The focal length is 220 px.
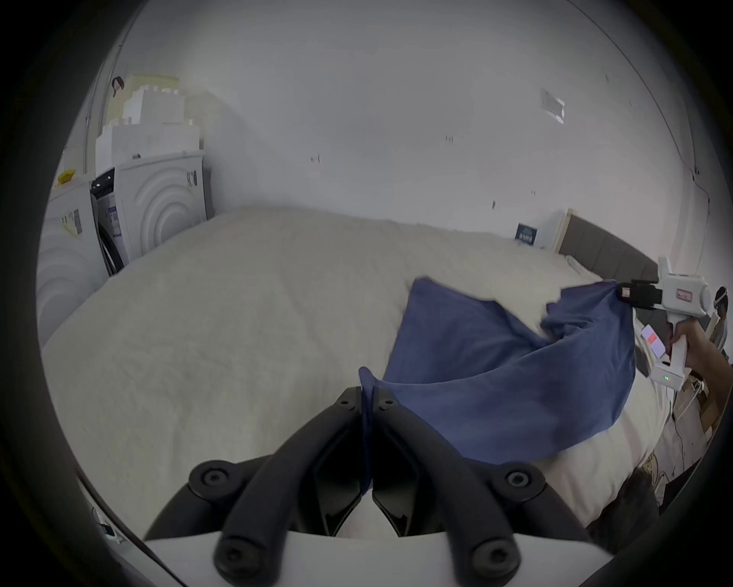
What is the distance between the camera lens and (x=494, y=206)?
102.6 cm

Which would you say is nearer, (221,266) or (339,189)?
(221,266)

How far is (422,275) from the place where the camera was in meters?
0.490

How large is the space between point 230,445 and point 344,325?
9.00 inches

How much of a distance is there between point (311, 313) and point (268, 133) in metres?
1.034

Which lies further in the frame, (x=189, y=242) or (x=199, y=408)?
(x=189, y=242)

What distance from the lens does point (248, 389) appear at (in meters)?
0.213

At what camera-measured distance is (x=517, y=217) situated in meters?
1.050

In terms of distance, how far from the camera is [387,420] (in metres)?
0.077

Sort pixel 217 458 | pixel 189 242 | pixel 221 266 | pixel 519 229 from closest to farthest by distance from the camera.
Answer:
1. pixel 217 458
2. pixel 221 266
3. pixel 189 242
4. pixel 519 229

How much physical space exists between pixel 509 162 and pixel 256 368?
1396 millimetres

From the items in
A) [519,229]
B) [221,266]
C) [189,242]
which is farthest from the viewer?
[519,229]

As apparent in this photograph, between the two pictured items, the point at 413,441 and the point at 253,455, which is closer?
the point at 413,441

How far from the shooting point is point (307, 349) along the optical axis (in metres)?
0.279

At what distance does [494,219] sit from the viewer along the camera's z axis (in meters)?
1.067

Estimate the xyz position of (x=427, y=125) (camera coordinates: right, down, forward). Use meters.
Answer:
(0.289, -0.816, 0.813)

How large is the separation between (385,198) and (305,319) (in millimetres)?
884

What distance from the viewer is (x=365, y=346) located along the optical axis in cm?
30.0

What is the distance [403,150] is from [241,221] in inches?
31.45

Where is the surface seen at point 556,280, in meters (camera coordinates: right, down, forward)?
(0.730, -0.053, 0.629)

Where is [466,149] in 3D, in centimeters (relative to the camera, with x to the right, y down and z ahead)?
(50.7, -73.7, 87.0)

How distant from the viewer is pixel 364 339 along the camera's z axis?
30.8cm

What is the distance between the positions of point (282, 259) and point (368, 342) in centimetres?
31.2
